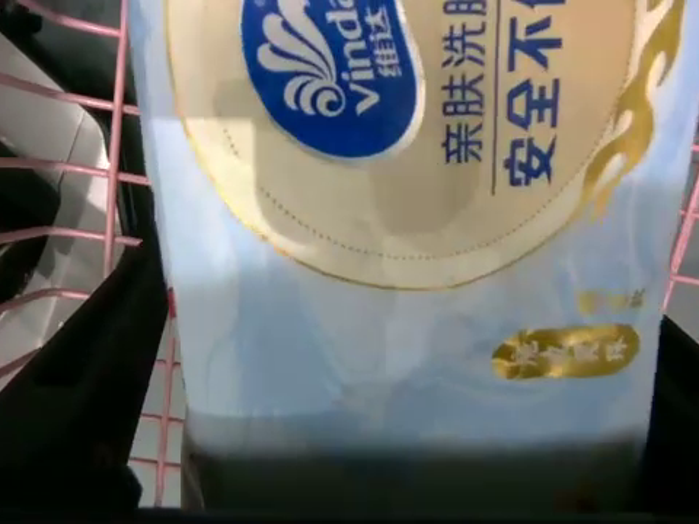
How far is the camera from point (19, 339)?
22.78 inches

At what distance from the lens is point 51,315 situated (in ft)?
1.873

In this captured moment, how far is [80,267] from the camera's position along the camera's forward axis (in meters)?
0.578

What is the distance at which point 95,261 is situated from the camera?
0.581 meters

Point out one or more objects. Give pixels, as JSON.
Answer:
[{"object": "pack", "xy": [439, 219]}]

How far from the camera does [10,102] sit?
518mm

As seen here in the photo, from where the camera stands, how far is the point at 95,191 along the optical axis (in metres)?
0.549

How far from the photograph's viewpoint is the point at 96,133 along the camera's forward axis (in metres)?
0.529

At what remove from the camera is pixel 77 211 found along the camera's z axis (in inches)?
21.71
